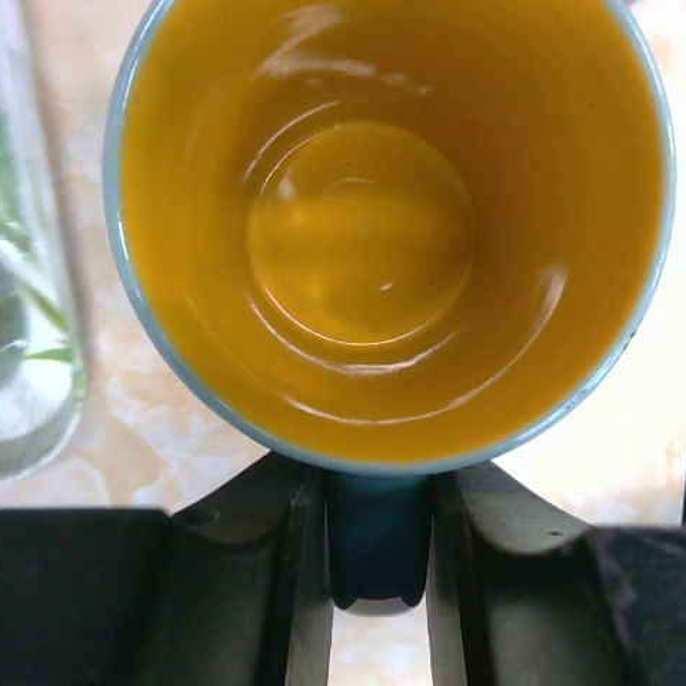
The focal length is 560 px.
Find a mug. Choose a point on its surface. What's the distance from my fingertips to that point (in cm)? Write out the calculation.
Where the fingertips would meet: at (379, 415), depth ≈ 14.9 cm
Mug: at (389, 213), depth ≈ 14.4 cm
Ahead = object depth - fingertip depth = 14.4 - 14.9 = -0.5 cm
Right of the fingertips ≈ 0.3 cm
Down from the fingertips ≈ -5.3 cm
Straight-line distance = √(ahead² + right² + down²) = √((-0.5)² + 0.3² + (-5.3)²) = 5.3 cm
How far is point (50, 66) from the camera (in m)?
0.19
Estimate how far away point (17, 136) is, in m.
0.19
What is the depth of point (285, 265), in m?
0.14
